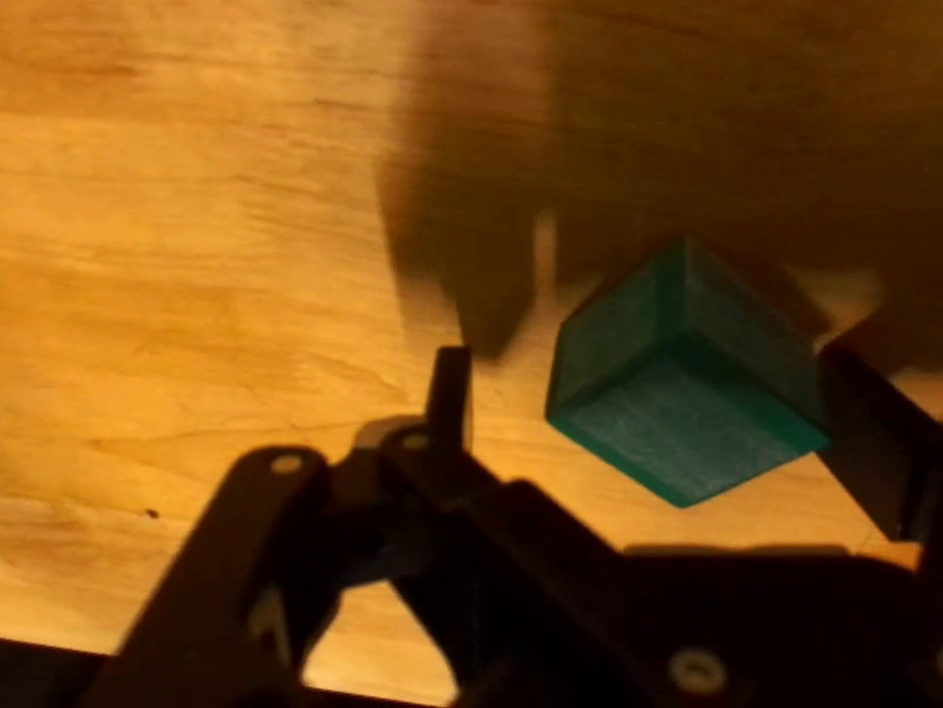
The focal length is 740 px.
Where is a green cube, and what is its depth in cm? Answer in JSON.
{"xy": [682, 397], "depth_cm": 13.1}
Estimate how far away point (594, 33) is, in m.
0.120
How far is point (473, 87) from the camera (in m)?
0.129
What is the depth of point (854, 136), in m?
0.126
